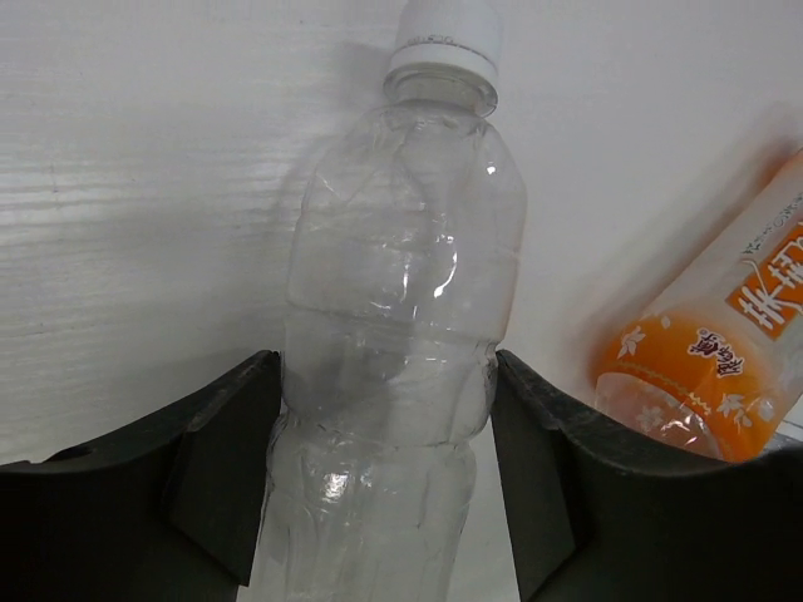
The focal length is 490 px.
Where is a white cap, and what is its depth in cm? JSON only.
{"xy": [444, 31], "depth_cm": 12.9}
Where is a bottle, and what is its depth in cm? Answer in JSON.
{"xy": [405, 253], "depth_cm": 12.5}
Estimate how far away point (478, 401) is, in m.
0.134
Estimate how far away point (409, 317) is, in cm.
12.4
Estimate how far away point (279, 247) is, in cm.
15.4
